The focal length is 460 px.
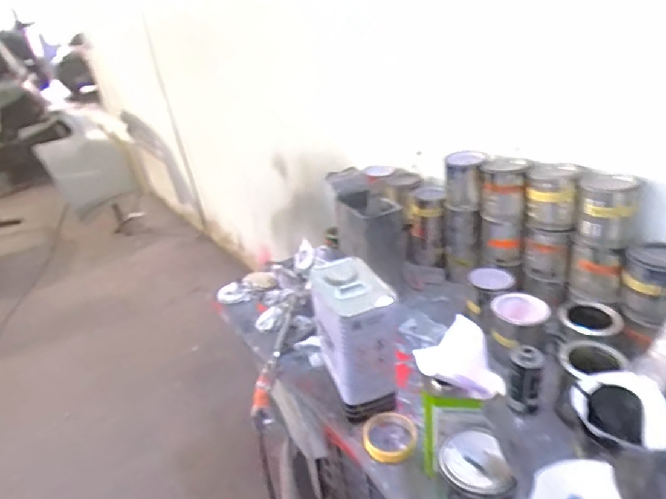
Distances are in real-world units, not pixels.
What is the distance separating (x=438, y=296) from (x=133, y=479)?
137.8 cm

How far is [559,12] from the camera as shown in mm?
1116

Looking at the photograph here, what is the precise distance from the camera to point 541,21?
3.846 ft

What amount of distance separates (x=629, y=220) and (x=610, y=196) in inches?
2.17

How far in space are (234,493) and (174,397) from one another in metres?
0.579

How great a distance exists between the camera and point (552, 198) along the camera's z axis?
2.995 feet

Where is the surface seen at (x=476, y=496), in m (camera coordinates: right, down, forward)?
(0.176, 0.303, 0.561)

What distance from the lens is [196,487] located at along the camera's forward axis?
1639 millimetres

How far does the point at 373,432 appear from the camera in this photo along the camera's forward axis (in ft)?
2.739

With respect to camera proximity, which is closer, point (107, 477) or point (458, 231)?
point (458, 231)

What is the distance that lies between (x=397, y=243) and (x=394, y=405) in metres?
0.368

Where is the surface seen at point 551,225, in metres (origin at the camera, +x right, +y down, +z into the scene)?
(0.446, -0.050, 0.932)

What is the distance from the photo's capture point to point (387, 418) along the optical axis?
814mm

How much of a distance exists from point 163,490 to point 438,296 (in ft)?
4.163

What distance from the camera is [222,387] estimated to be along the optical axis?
189.7 centimetres

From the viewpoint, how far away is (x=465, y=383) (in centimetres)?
63.3

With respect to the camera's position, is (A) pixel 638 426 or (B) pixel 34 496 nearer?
(A) pixel 638 426

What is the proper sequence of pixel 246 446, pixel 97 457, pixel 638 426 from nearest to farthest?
pixel 638 426
pixel 246 446
pixel 97 457

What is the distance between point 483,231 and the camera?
1.067m

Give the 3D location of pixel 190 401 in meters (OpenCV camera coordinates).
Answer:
(-0.602, 0.643, 1.930)

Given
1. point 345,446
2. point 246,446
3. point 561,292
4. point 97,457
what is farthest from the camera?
point 97,457

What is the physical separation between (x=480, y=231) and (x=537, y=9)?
0.593 m

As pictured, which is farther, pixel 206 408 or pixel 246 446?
pixel 206 408
